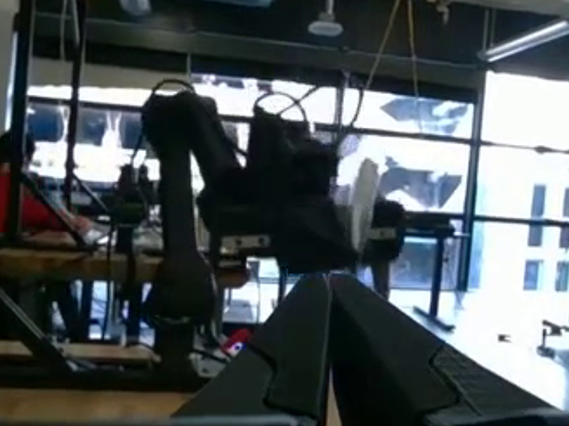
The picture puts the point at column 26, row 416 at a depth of 62.6 cm.
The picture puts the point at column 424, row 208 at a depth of 478.3 cm.
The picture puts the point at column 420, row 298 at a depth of 470.2 cm.
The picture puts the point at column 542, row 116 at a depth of 486.2 cm.
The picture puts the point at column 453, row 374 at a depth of 6.7 cm.
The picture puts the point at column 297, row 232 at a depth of 46.0 cm.
